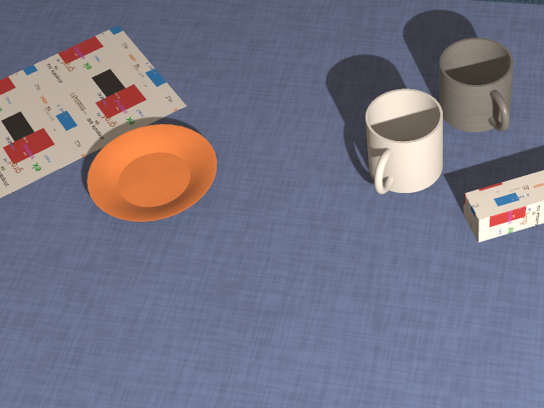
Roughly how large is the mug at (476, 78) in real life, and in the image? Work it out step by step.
Real span ~ 11.8 cm
Edges: (476, 37), (476, 132)
Apparent span = 132 - 37 = 95 px
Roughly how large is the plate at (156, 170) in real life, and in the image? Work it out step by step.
Real span ~ 16.2 cm
Edges: (90, 193), (214, 152)
Apparent span = sqrt((214 - 90)**2 + (193 - 152)**2) = 131 px
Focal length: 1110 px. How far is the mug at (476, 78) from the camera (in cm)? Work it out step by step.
Depth = focal length * real span / apparent span = 1110 * 11.8 / 95 = 137.9 cm
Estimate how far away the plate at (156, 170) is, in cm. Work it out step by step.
Depth = focal length * real span / apparent span = 1110 * 16.2 / 131 = 137.3 cm
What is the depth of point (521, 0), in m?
2.66
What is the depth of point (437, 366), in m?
1.18
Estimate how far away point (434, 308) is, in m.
1.23
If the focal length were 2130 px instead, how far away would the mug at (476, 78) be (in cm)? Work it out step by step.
Depth = focal length * real span / apparent span = 2130 * 11.8 / 95 = 264.6 cm
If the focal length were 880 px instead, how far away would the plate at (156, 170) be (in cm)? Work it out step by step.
Depth = focal length * real span / apparent span = 880 * 16.2 / 131 = 108.8 cm
